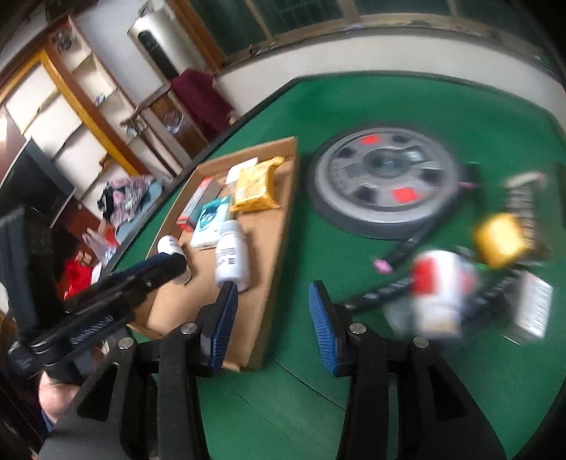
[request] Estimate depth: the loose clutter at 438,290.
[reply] about 0.105 meters
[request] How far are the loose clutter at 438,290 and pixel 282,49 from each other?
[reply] about 1.574 meters
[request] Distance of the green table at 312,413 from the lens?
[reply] about 0.126 meters
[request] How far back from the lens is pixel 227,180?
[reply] about 0.317 meters
